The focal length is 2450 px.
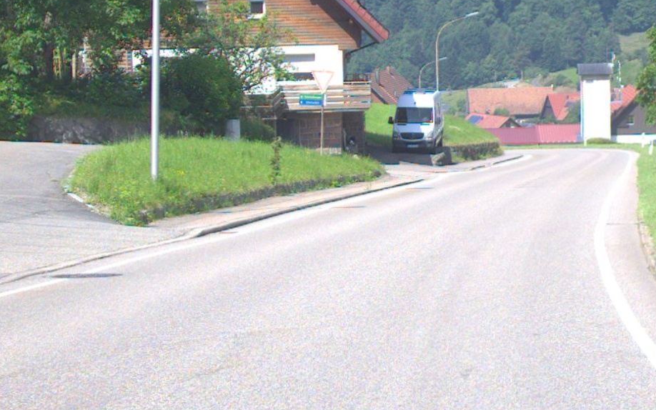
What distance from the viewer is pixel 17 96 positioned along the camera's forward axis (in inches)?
3113

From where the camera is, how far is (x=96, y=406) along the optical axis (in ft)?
46.0

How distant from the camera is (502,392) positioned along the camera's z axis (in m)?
14.9

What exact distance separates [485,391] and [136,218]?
87.7ft

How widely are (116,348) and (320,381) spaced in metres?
2.68

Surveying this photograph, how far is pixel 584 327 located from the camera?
19.5m

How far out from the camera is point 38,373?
16.1 meters

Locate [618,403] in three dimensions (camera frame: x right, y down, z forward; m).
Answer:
(1.71, 1.15, 14.36)

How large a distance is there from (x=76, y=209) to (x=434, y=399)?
27.0m

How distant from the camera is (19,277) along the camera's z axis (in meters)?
27.3

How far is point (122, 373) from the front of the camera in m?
16.0

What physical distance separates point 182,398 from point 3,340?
177 inches

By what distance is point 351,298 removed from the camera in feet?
75.5

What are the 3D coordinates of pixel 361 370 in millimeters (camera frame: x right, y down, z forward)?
(227, 1092, 16273)

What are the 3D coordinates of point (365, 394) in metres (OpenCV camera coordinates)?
(0.22, 1.13, 14.70)

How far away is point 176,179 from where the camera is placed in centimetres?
4543

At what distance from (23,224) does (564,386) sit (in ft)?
75.8
